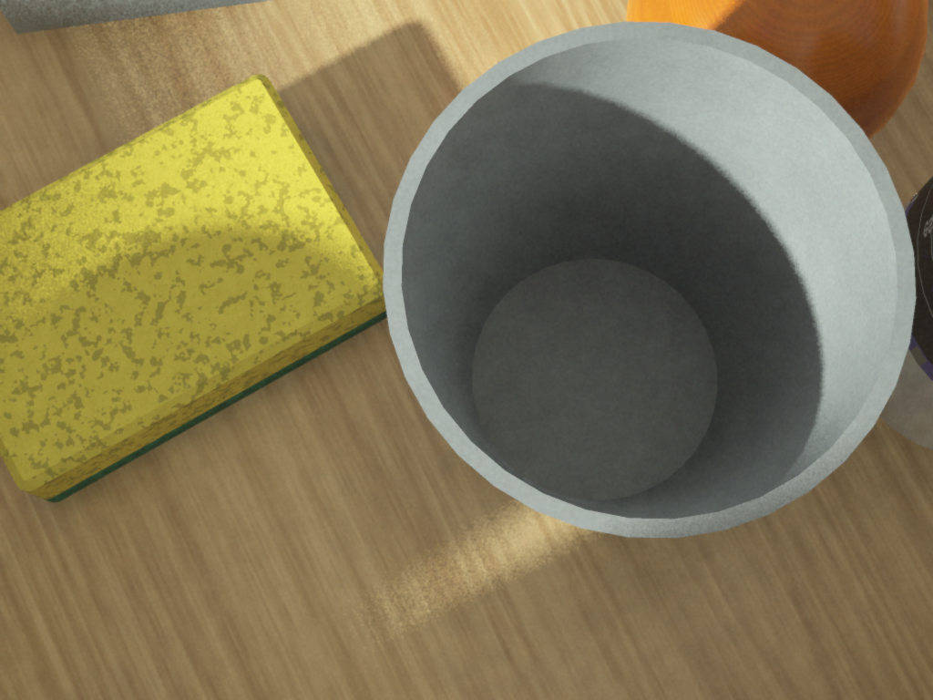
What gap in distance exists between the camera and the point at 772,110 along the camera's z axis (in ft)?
0.861

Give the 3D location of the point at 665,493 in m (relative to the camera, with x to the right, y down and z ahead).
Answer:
(0.040, 0.029, 0.306)

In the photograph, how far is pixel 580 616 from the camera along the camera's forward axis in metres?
0.330

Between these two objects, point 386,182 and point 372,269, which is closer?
point 372,269

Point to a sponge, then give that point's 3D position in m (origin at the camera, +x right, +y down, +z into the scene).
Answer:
(170, 287), at (-0.062, -0.013, 0.319)

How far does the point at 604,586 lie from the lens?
1.088 ft

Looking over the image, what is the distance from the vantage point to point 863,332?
0.257 meters

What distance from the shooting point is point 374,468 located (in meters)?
0.336

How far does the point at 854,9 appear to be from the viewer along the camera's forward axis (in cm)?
29.9

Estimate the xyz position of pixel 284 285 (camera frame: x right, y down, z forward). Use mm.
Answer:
(-38, -14, 319)

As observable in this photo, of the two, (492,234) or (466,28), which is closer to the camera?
(492,234)

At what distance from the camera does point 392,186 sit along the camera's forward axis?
0.350 m

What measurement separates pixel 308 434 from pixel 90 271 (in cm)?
5.9

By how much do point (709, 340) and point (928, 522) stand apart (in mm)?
63

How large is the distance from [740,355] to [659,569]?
0.167 ft

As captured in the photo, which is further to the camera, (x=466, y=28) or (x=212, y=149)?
(x=466, y=28)

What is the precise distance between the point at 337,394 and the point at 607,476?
0.063 meters

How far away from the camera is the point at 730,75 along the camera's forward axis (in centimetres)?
26.0
